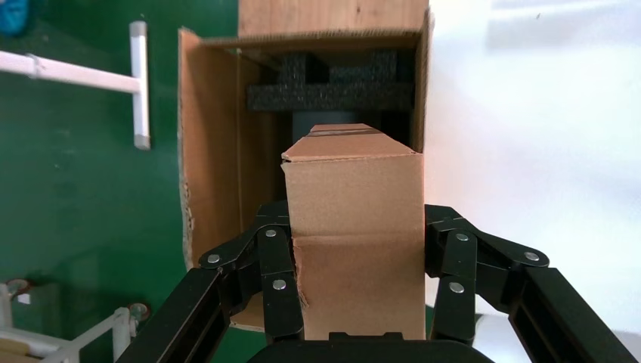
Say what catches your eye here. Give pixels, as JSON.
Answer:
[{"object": "large carton", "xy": [219, 150]}, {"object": "small box", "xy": [354, 189]}]

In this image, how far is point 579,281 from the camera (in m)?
0.469
